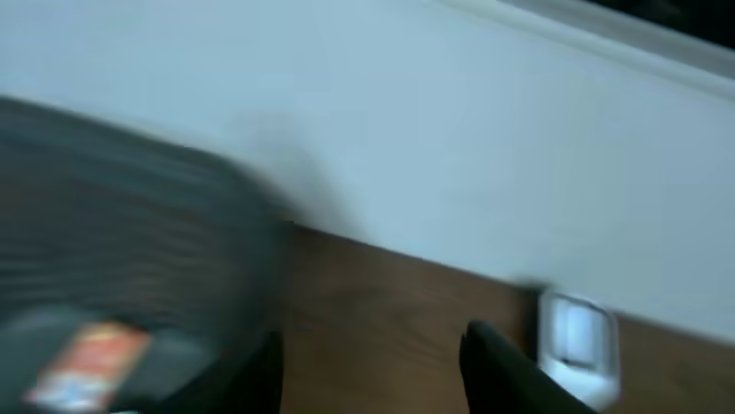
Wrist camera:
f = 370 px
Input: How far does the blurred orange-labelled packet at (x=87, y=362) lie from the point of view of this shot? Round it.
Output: ~0.34 m.
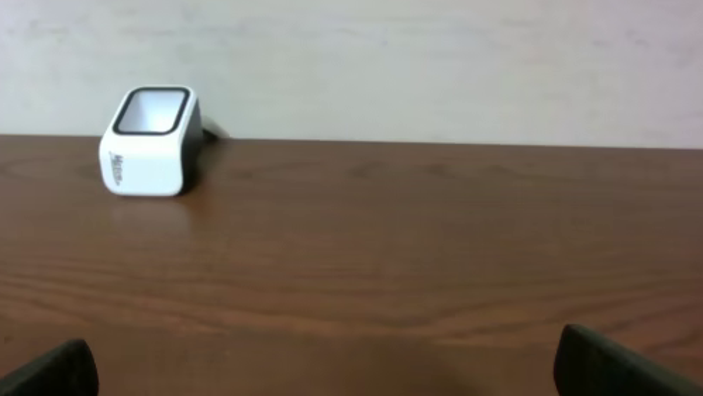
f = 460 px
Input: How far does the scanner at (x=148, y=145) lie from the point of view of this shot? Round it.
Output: ~0.44 m.
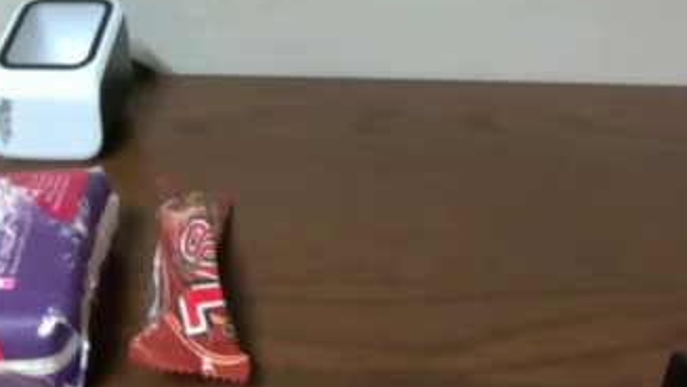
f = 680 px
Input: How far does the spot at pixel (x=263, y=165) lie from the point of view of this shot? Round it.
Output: ~0.48 m.
